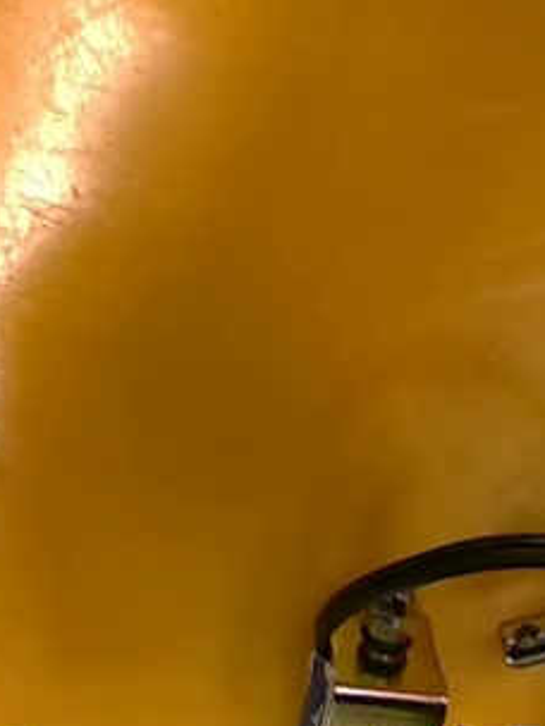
The spot at column 187, row 698 is at a depth of 0.126 m.
The distance between the camera and the spot at column 316, row 318 comes out to 0.106 m.
The actual distance between the spot at column 541, row 545 and the spot at column 316, row 318 is close to 0.034 m.
Seen from the camera, the spot at column 51, row 125 lies at a depth of 0.097 m.
The spot at column 151, row 330 sits 0.106 m from the camera.
The estimated depth of the spot at column 326, row 266 from the camera is 0.103 m.
The camera is separated from the spot at column 541, row 545 by 0.102 m.
